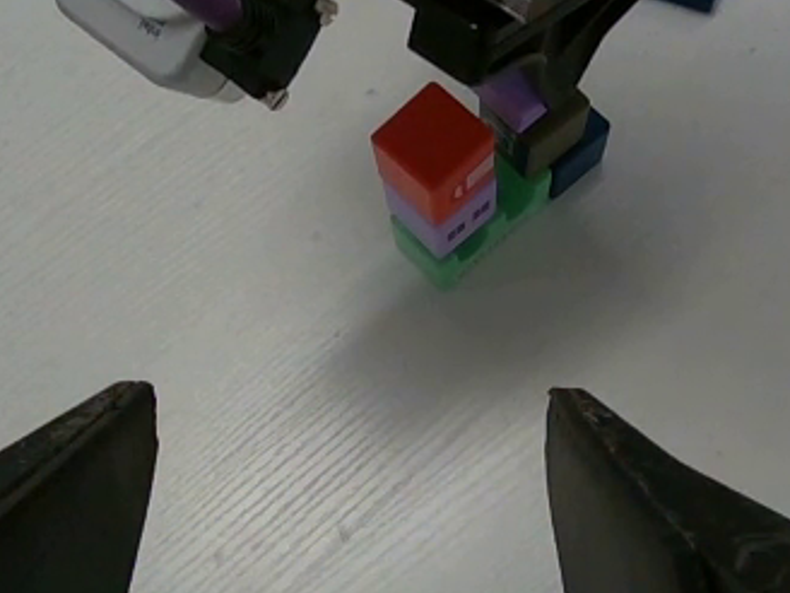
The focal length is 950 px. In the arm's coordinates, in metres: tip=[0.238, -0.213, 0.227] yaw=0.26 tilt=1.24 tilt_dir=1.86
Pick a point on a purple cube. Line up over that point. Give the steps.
Purple cube: at (441, 237)
Spot straight below the gripper: (403, 549)
Offset right in the picture ~ 0.016 m
Offset up in the picture ~ 0.101 m
Picture right, in the arm's axes = (cos(yaw), sin(yaw)) = (cos(0.26), sin(0.26)) = (0.966, 0.257)
Picture up, in the arm's axes = (-sin(yaw), cos(yaw)) = (-0.257, 0.966)
Move = offset right * picture right + offset up * picture up = 0.016 * (0.966, 0.257) + 0.101 * (-0.257, 0.966) = (-0.011, 0.102) m
Goal = tip + move = (0.238, -0.213) + (-0.011, 0.102) = (0.227, -0.111) m
Length of the move = sqrt((-0.011)**2 + 0.102**2) = 0.103 m
Lined up before moving (within 0.02 m)? 0.103 >= 0.02, so no
